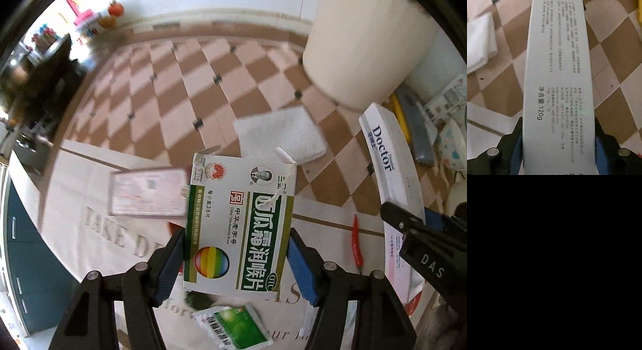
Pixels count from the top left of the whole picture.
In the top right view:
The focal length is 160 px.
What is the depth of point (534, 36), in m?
0.12
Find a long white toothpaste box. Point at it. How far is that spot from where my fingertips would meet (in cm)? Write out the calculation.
Where the fingertips would meet: at (561, 124), depth ≈ 12.9 cm
Long white toothpaste box: at (559, 96), depth ≈ 10.4 cm
Forward = object depth - fingertip depth = 10.4 - 12.9 = -2.5 cm
Right of the fingertips ≈ -0.1 cm
Down from the fingertips ≈ -2.6 cm
Distance = √(forward² + right² + down²) = √((-2.5)² + (-0.1)² + (-2.6)²) = 3.6 cm
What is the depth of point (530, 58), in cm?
11.0
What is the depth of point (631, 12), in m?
0.18
